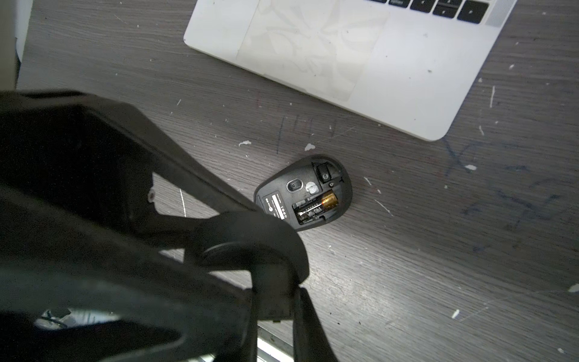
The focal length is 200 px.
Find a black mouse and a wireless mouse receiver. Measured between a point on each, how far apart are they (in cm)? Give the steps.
Black mouse: at (302, 192), depth ≈ 18.4 cm
Wireless mouse receiver: at (323, 173), depth ≈ 17.8 cm
Offset in the image plane ≈ 2.4 cm
Depth offset = 18.4 - 17.8 = 0.6 cm
Straight-line distance = √(offset in the image plane² + depth offset²) = √(2.4² + 0.6²) = 2.5 cm
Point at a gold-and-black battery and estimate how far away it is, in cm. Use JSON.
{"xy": [316, 206], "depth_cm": 18.2}
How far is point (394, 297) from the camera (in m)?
0.187
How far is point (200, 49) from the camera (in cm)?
25.4
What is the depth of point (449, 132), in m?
0.177
